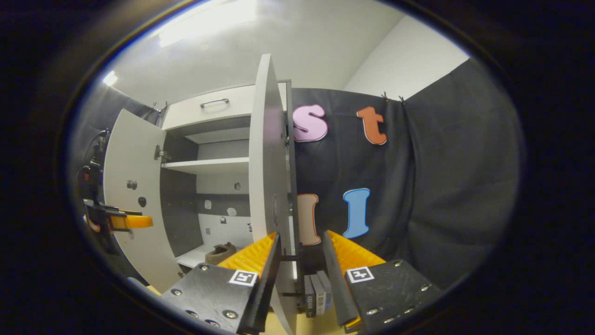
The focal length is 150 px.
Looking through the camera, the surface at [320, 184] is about 27.2 inches away.
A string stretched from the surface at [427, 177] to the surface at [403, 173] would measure 6.9 inches.
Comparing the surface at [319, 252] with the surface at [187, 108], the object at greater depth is the surface at [319, 252].
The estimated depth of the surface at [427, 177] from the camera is 25.7 inches.
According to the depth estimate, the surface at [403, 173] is 28.1 inches from the camera.
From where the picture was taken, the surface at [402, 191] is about 27.4 inches away.
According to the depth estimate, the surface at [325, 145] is 28.6 inches from the camera.
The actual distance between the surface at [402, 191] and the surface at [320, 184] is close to 19.0 inches.
